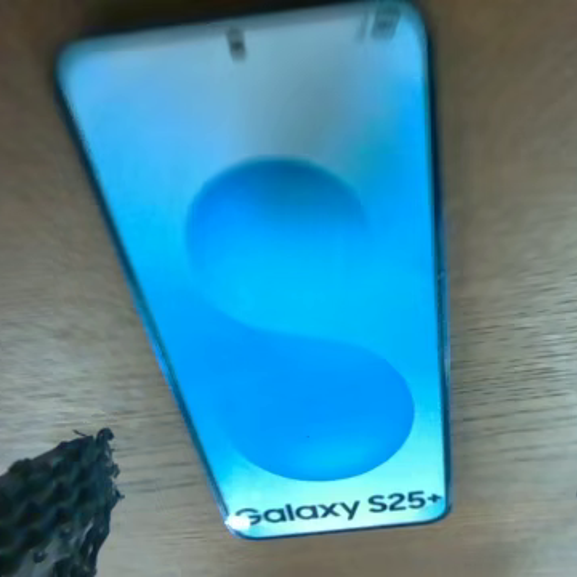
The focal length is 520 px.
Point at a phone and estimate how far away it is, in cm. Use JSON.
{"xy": [252, 119], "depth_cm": 10.3}
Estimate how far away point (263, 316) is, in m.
0.13
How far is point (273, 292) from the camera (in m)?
0.12
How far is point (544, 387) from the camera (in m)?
0.16
